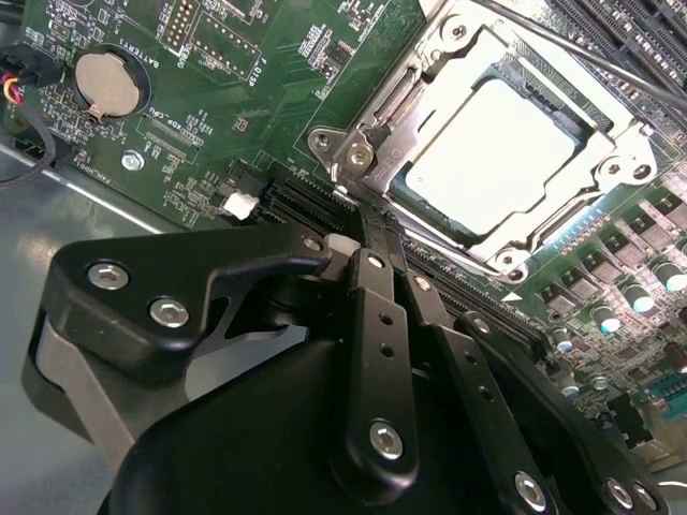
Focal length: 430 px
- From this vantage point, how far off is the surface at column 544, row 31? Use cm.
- 12.0 cm.
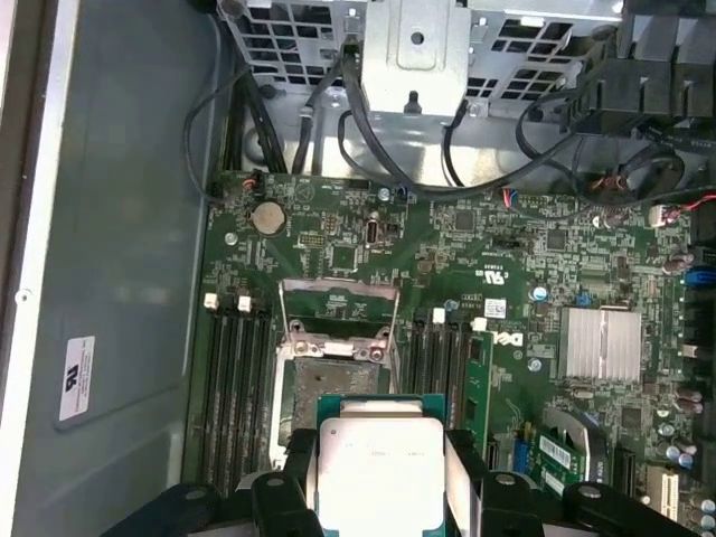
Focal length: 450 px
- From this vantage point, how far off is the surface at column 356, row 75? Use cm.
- 21.6 cm.
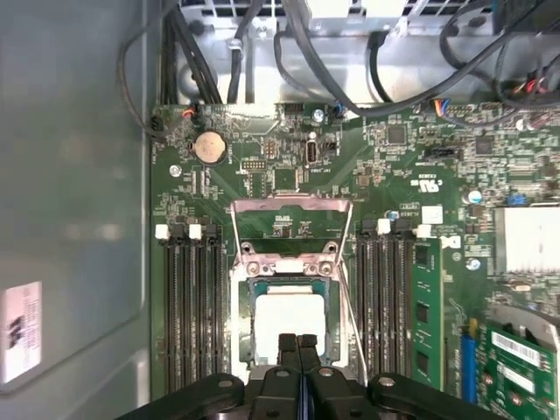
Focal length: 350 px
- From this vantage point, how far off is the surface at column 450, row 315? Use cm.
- 22.5 cm.
